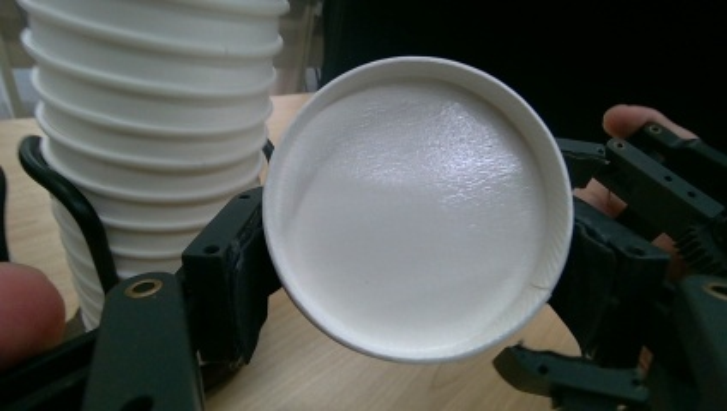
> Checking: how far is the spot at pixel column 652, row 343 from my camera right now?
7.0 centimeters
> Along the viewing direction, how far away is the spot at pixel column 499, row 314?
8.3 centimeters
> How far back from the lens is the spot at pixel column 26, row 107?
132.0 centimeters
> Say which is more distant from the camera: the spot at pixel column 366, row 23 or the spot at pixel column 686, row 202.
the spot at pixel column 366, row 23
